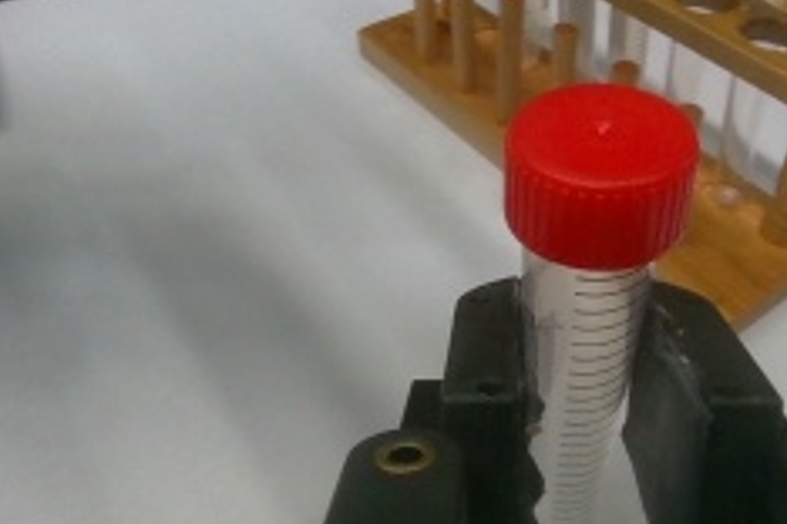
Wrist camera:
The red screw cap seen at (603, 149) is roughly seventeen millimetres across.
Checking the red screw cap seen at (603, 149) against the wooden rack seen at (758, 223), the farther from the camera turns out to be the wooden rack.
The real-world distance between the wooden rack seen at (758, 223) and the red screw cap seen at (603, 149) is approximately two hundred thirty-eight millimetres.
